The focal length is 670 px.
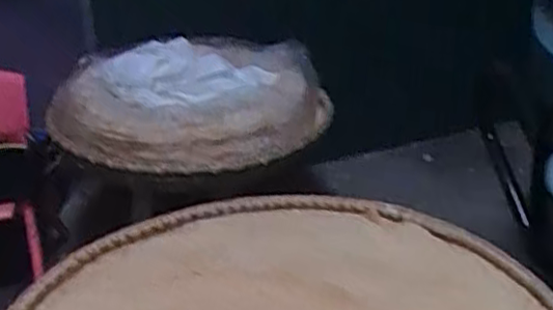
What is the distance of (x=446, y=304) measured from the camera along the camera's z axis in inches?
39.18

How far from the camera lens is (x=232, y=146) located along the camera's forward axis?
4.645ft

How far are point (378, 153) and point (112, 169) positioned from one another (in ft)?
3.23

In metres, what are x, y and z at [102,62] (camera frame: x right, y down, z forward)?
(-0.468, -0.248, 1.810)

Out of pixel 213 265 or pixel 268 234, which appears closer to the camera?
pixel 213 265

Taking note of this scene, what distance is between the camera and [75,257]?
3.704ft

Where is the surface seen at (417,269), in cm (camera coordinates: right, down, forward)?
(22.7, 18.4, 108.2)

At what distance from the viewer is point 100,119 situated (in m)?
1.45

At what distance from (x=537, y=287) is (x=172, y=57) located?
0.99 metres

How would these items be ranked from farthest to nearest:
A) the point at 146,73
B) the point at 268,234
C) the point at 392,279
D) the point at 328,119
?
the point at 328,119, the point at 146,73, the point at 268,234, the point at 392,279

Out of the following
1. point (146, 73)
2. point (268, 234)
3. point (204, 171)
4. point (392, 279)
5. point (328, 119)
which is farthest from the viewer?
point (328, 119)

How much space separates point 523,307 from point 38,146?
5.745 ft

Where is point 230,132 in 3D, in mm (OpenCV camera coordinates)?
(-99, -49, 1459)

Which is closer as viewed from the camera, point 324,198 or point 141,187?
point 324,198

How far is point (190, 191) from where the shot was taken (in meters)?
1.36

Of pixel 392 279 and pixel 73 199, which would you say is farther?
pixel 73 199

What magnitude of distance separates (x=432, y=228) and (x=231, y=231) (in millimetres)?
354

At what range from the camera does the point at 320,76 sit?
2.02 metres

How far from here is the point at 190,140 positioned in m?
1.41

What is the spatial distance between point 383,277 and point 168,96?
2.323ft

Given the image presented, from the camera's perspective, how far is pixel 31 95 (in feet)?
6.66

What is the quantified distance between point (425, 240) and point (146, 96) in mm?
729

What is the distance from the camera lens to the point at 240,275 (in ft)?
3.52
